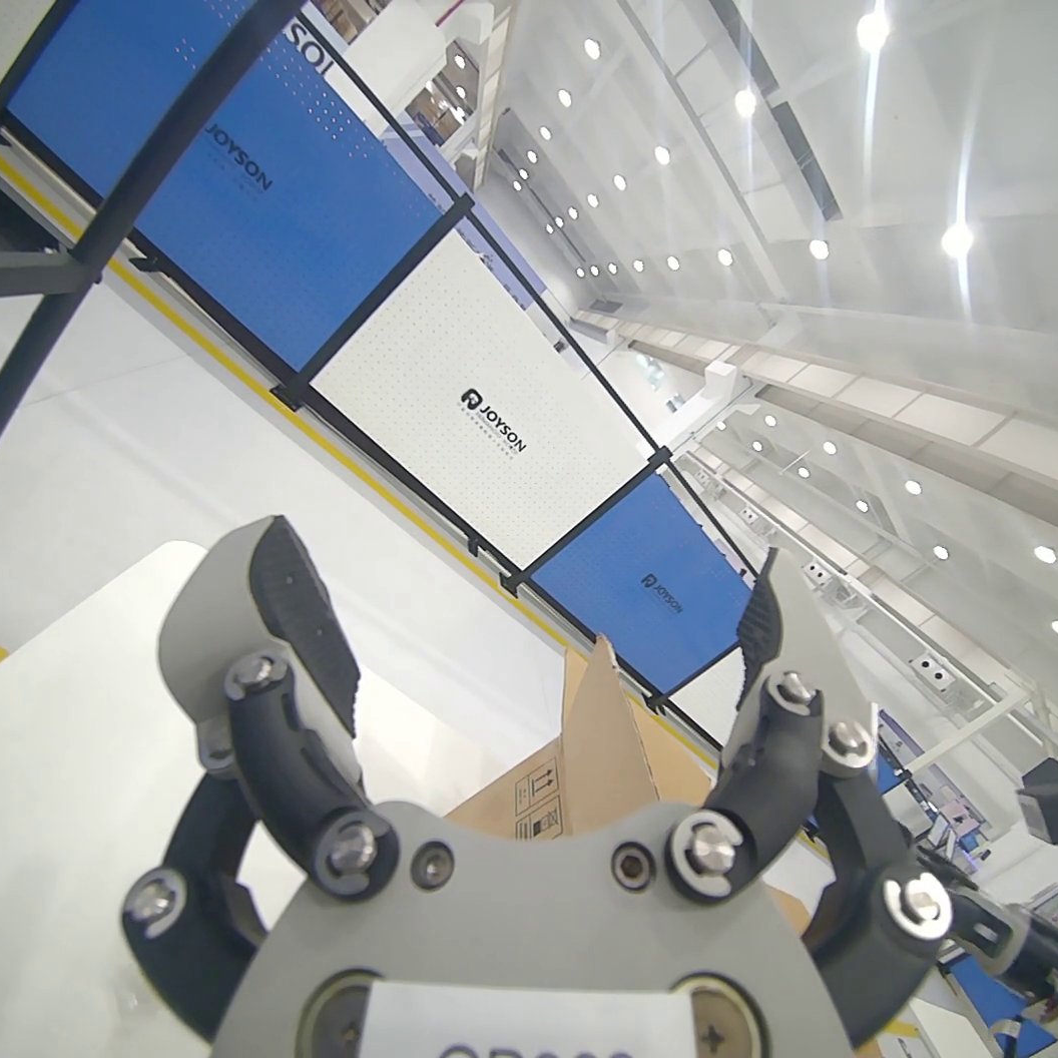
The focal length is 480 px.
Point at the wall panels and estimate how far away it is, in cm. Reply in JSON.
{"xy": [422, 342], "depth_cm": 209.5}
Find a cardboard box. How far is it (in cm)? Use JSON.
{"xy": [532, 800], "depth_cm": 39.7}
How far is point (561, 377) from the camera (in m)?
2.261
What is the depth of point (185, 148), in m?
0.339
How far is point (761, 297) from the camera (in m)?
9.594
